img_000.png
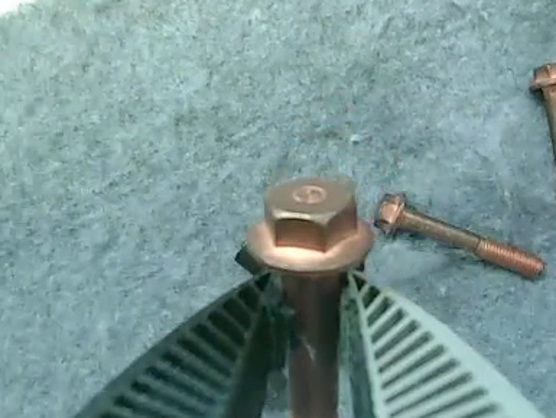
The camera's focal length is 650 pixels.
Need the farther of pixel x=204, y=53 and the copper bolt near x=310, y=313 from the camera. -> Pixel x=204, y=53
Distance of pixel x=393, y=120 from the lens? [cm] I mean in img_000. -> 28.6 cm
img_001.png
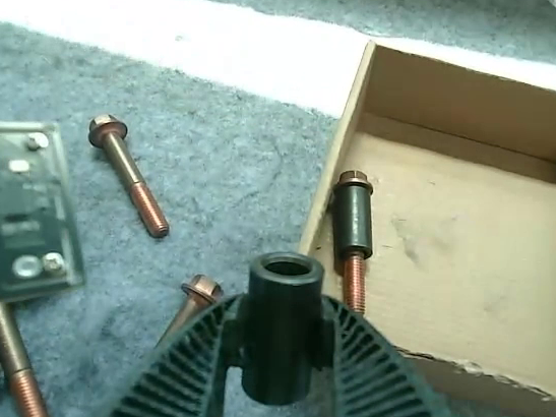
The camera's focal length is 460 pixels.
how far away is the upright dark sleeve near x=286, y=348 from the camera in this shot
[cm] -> 11.3 cm
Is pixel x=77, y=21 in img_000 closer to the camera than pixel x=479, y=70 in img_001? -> No
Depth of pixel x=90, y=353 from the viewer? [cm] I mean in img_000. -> 30.8 cm
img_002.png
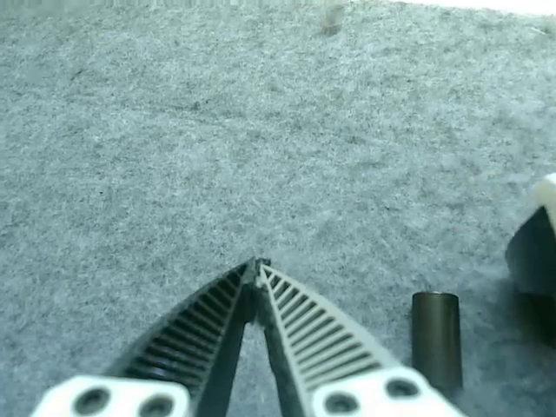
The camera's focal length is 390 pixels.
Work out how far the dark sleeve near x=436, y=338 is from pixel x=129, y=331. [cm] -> 13.1 cm
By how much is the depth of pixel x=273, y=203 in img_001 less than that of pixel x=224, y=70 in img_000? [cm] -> 5.4 cm
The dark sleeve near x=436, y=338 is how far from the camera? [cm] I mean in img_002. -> 14.8 cm
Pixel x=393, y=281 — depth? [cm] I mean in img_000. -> 28.5 cm
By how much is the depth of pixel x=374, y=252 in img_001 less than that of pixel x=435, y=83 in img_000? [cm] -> 5.4 cm
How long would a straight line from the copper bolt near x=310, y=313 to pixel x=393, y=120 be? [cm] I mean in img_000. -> 18.4 cm
